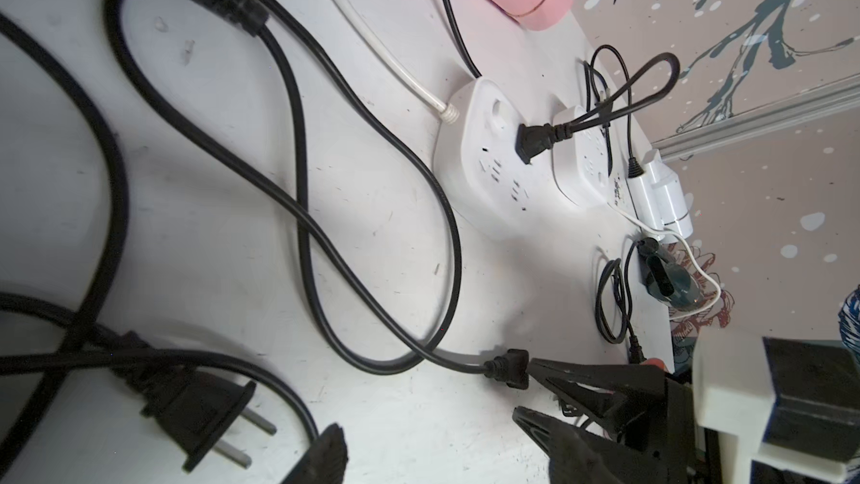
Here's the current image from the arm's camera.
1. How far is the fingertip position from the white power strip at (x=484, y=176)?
0.161 meters
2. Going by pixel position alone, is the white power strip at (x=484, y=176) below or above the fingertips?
above
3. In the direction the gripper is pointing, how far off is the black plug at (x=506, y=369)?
0.108 meters
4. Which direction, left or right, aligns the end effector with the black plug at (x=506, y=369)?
right
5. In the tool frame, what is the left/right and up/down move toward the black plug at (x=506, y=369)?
right by 0.044 meters, down by 0.085 meters
